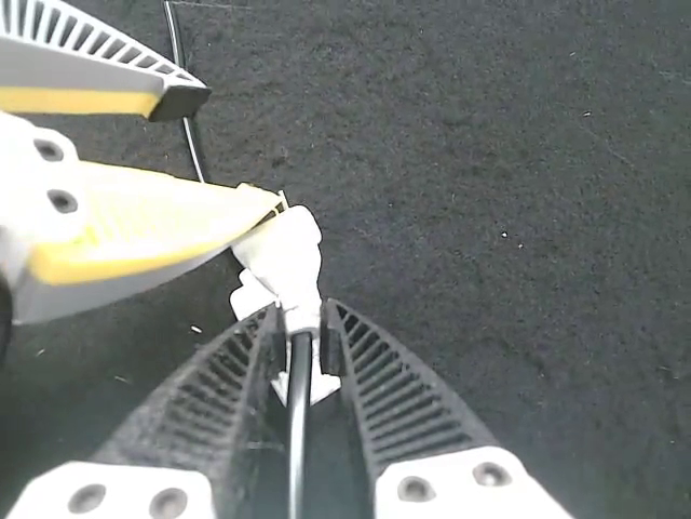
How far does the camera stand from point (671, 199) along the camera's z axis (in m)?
0.24

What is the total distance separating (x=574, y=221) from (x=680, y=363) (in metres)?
0.08

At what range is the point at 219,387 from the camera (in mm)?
92

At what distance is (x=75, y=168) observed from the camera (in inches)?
3.45

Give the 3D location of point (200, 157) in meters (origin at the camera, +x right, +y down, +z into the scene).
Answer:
(-0.059, -0.041, 0.208)

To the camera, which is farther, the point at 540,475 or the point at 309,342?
the point at 540,475

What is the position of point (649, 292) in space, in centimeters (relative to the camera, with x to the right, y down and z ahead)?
(14.0, 1.8, 22.3)

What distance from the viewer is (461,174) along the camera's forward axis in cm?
22.6

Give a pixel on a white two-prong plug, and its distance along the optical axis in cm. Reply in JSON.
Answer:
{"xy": [283, 254], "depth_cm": 12.6}

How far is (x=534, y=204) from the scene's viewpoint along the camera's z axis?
0.23 m

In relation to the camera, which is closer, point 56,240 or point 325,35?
point 56,240

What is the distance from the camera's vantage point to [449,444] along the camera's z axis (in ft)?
0.26

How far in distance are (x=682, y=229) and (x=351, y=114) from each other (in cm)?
16.8

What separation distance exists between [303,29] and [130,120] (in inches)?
3.63

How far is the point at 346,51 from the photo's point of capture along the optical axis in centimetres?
23.7

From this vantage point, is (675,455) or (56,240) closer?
(56,240)

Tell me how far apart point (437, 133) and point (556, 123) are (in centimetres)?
6.3

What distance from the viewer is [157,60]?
0.12 meters
